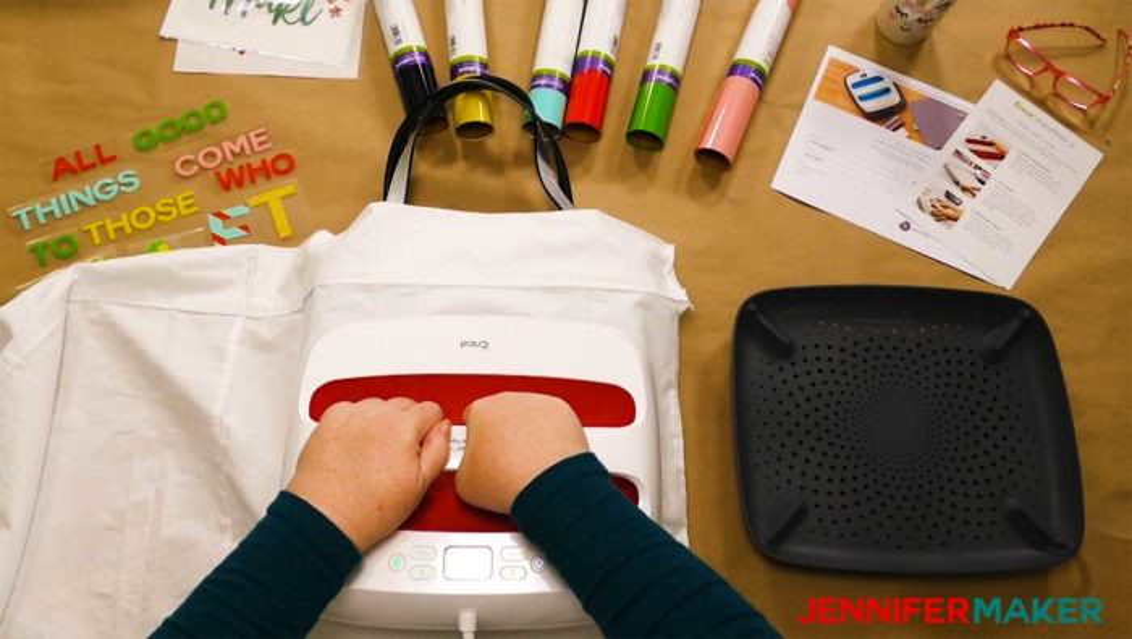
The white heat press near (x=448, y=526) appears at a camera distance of eighty-one centimetres.
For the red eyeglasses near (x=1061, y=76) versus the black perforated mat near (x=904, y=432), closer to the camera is the black perforated mat.
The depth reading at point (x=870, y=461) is ninety-five centimetres.
